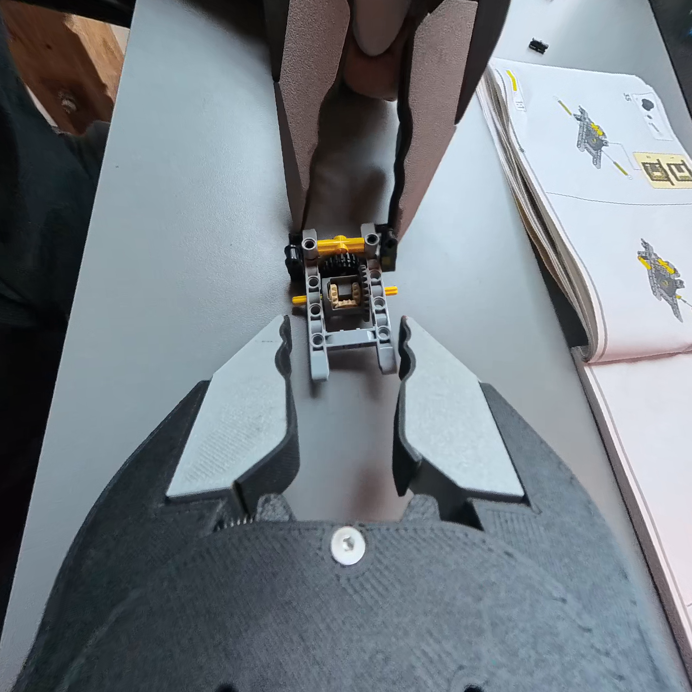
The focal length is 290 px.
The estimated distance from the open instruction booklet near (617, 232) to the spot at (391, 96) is 7.4 inches.
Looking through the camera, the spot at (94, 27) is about 27.0 inches away.
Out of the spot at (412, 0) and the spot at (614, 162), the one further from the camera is the spot at (614, 162).
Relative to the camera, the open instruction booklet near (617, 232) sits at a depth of 8.3 inches.
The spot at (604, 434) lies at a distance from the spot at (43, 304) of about 12.5 inches.
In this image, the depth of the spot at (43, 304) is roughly 5.9 inches.
